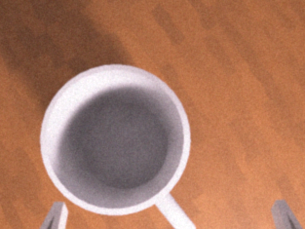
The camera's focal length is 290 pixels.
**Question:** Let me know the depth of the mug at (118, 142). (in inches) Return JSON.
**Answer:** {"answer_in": 8.9}

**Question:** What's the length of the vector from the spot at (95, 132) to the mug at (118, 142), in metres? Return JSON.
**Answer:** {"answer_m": 0.021}

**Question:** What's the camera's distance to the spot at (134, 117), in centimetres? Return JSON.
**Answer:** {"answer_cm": 22.9}

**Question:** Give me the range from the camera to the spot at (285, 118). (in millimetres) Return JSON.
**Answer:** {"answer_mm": 239}

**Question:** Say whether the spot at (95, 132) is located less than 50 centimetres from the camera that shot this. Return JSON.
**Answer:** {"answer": true}

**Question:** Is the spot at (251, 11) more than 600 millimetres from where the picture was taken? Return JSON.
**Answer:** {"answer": false}

